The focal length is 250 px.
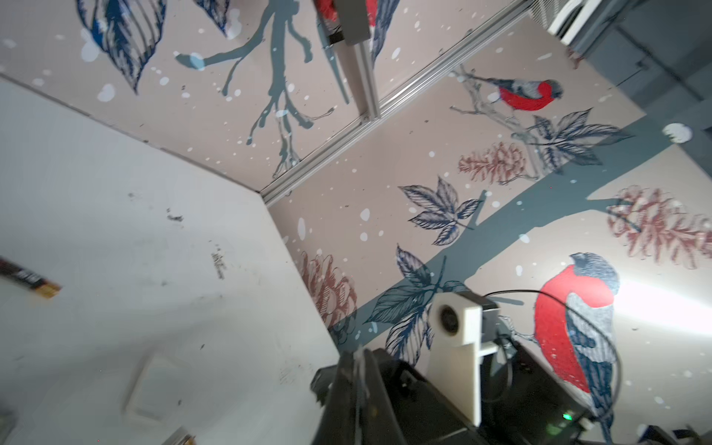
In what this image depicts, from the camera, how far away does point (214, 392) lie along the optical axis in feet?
0.94

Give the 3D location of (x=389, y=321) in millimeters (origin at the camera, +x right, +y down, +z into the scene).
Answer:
(94, 267, 682)

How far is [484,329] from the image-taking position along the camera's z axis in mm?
192

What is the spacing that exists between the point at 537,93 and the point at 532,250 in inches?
15.74

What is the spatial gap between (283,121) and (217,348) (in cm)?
47.8

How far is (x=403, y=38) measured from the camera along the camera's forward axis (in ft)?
2.00

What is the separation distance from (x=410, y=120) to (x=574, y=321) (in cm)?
63.4

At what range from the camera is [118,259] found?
0.896ft

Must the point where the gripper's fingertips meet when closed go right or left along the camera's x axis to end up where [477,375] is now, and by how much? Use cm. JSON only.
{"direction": "right", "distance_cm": 9.1}

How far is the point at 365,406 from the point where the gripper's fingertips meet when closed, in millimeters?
27

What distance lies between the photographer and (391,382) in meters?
0.23

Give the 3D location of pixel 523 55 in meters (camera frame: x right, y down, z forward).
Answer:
(0.477, -0.427, 0.707)

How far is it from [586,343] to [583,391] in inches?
3.94

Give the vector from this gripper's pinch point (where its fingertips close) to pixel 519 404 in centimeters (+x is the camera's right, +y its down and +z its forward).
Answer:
(14.2, 9.9, 12.0)

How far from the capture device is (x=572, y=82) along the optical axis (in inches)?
26.00

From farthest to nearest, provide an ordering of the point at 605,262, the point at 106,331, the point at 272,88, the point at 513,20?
1. the point at 513,20
2. the point at 605,262
3. the point at 272,88
4. the point at 106,331

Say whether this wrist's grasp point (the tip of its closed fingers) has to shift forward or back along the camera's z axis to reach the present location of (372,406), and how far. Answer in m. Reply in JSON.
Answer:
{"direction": "back", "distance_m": 0.028}

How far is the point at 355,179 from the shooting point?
0.76 m

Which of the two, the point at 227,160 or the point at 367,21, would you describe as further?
the point at 227,160

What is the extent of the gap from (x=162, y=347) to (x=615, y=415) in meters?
0.88

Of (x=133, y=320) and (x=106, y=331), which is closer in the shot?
(x=106, y=331)

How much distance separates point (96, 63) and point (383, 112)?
61.7cm

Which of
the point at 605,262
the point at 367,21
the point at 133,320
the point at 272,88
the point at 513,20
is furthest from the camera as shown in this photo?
the point at 513,20

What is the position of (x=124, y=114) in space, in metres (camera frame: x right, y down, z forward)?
(-0.368, -0.154, 0.398)

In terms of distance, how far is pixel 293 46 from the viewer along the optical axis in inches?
18.82

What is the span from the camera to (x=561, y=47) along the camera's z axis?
0.68 m

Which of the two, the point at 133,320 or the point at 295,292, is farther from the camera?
the point at 295,292
